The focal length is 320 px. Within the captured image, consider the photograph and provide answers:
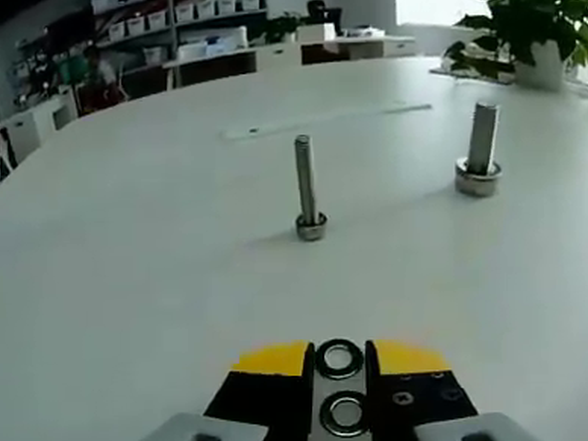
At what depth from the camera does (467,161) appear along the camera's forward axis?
0.643 feet

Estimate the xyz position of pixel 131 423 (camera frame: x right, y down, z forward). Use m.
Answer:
(-0.068, 0.082, 0.097)

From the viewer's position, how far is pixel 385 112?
384mm

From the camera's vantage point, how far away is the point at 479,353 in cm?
10.5

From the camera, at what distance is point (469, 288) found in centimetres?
13.5

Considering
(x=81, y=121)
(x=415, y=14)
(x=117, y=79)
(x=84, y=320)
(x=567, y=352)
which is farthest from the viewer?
(x=117, y=79)

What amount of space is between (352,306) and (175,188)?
0.632ft

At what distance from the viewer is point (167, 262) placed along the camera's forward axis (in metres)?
0.181

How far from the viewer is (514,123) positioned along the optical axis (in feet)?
1.071

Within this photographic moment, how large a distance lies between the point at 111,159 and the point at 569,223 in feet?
1.584

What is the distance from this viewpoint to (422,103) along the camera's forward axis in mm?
415

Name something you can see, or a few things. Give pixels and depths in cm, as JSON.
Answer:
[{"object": "thicker stud", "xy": [482, 141], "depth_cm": 18.0}, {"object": "thin threaded stud", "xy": [308, 187], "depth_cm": 17.3}, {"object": "white table", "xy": [129, 285], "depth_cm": 16.6}, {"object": "flat strip", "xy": [328, 118], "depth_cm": 38.3}, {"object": "potted plant", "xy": [540, 5], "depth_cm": 37.7}]

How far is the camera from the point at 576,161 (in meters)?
0.225

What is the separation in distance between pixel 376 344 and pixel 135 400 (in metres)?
0.101

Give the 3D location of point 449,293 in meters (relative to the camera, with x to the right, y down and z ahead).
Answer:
(0.072, 0.035, 0.135)

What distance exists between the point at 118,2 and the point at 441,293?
573.9cm

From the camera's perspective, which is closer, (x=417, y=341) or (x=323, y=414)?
(x=323, y=414)

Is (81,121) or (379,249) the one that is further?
(81,121)
